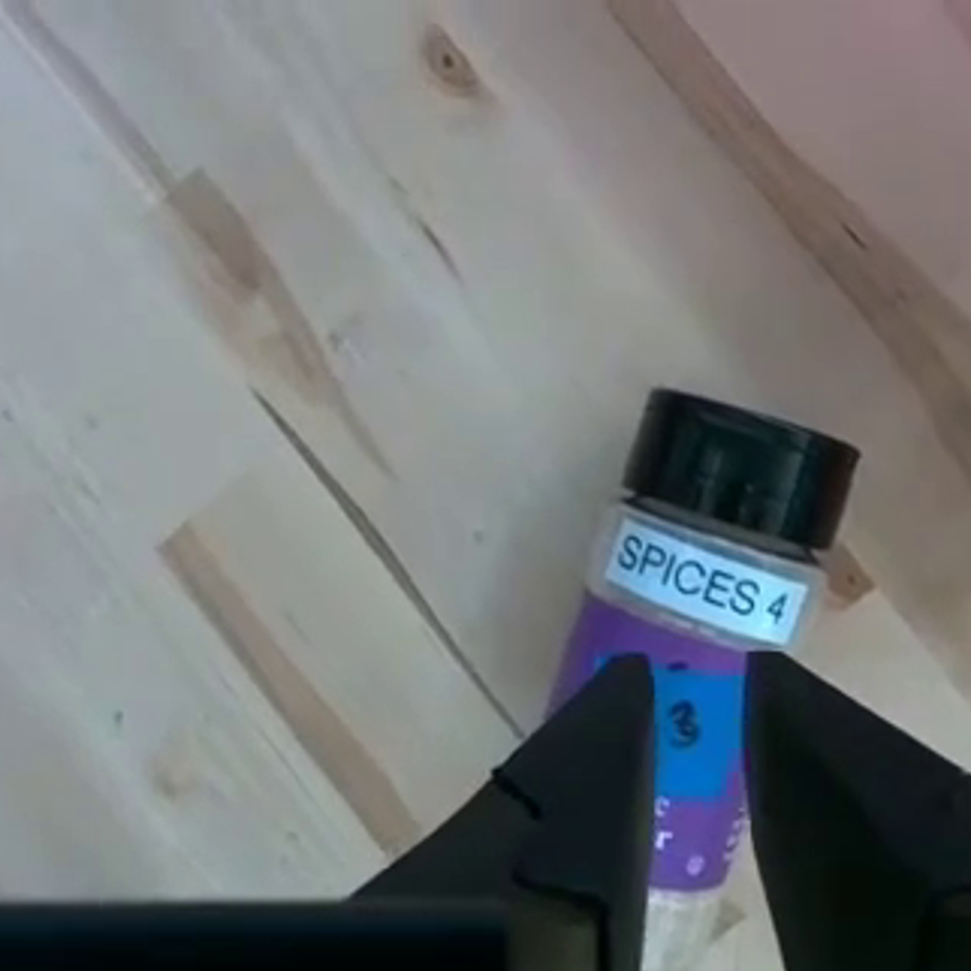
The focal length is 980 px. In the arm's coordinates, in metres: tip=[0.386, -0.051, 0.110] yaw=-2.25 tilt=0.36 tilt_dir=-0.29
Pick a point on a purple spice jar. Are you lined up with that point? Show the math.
Purple spice jar: at (701, 652)
Where the gripper would land: (739, 633)
Offset right in the image: about -0.007 m
Offset up in the image: about -0.004 m
Image right, in the arm's axes = (cos(yaw), sin(yaw)) = (cos(-2.25), sin(-2.25)) = (-0.628, -0.778)
Image up, in the arm's axes = (-sin(yaw), cos(yaw)) = (0.778, -0.628)
Move = offset right * image right + offset up * image up = -0.007 * (-0.628, -0.778) + (-0.004) * (0.778, -0.628) = (0.001, 0.008) m
Target = tip + move = (0.386, -0.051) + (0.001, 0.008) = (0.387, -0.043) m
Length of the move = sqrt(0.001^2 + 0.008^2) = 0.008 m
Lined up (within 0.02 m)? 0.008 < 0.02, so yes
